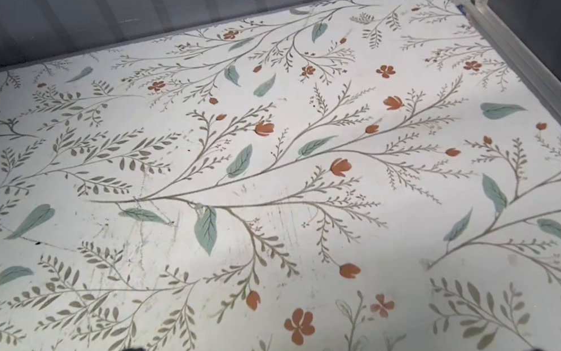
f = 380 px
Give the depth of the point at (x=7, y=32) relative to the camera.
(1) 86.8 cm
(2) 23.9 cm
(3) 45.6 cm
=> (3)
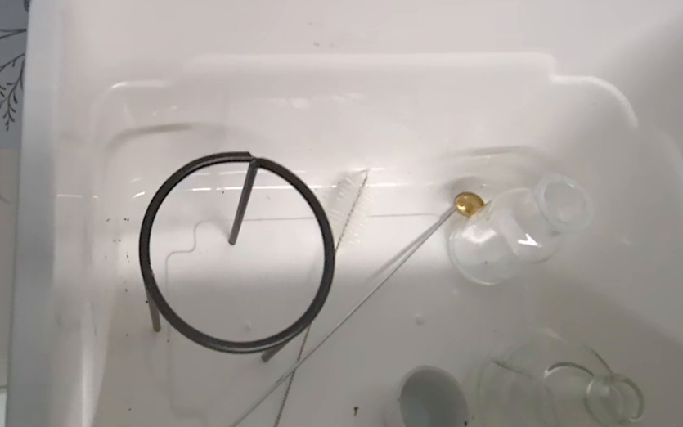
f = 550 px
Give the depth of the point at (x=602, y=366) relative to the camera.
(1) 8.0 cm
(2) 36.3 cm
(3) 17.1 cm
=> (2)
